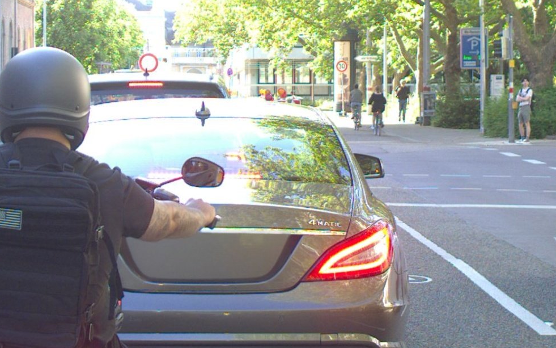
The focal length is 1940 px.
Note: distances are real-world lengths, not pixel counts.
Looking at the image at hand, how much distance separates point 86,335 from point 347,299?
3307 mm

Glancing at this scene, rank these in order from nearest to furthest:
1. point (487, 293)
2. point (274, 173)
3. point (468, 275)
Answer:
point (274, 173) → point (487, 293) → point (468, 275)

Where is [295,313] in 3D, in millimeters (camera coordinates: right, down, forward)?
(69, 570, 8062)

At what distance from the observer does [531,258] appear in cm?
1753

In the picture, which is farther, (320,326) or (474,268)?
(474,268)

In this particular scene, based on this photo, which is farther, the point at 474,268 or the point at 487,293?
the point at 474,268

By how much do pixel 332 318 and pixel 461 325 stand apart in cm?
451

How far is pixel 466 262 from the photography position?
16.8 metres

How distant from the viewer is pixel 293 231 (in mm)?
8145

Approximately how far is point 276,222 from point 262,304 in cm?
34

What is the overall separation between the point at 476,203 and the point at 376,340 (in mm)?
17360

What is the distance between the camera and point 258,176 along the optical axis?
28.2 ft

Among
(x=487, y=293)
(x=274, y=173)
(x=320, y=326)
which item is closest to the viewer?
(x=320, y=326)

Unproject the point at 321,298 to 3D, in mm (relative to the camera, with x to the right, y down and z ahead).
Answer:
(182, 519, 8170)

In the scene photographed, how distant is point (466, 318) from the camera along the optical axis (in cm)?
1283

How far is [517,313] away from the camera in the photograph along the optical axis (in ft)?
43.3

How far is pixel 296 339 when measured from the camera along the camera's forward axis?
26.1 feet

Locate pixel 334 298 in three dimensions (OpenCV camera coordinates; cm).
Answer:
(23, 51, 808)

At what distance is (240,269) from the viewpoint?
26.7 feet

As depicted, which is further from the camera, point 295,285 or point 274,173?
point 274,173

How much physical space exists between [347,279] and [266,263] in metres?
0.35

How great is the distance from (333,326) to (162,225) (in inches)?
113

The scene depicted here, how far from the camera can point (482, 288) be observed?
48.4 ft
